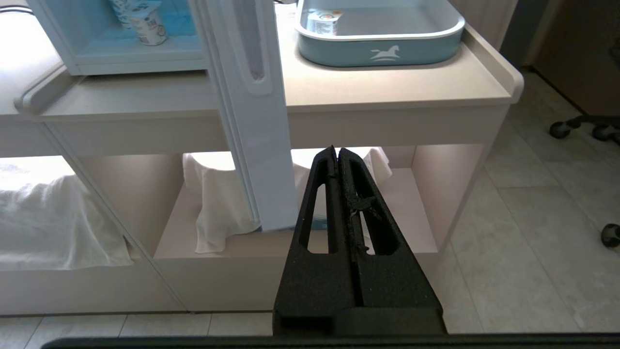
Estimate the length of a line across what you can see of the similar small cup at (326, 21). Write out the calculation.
Actual size ≈ 6.3 cm
Edge pixels: (307, 20), (337, 23)
Size in the image = sqrt((337 - 307)^2 + (23 - 20)^2) = 30 px
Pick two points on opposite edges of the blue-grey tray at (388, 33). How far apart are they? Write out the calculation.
Actual size ≈ 31.6 cm
Edge pixels: (298, 33), (462, 33)
Size in the image = 462 - 298 = 164 px
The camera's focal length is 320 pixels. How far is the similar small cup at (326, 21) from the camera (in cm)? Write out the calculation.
Depth = focal length * actual size / size in the image = 320 * 6.3 / 30 = 67.2 cm
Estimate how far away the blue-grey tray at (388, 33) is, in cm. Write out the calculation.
Depth = focal length * actual size / size in the image = 320 * 31.6 / 164 = 61.7 cm
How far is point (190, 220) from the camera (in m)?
0.983
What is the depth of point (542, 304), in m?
1.163
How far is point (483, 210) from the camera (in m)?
1.425
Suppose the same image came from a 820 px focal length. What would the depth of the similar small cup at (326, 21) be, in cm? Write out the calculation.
Depth = focal length * actual size / size in the image = 820 * 6.3 / 30 = 172.2 cm
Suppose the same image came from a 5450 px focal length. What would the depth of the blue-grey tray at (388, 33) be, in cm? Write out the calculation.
Depth = focal length * actual size / size in the image = 5450 * 31.6 / 164 = 1050.1 cm
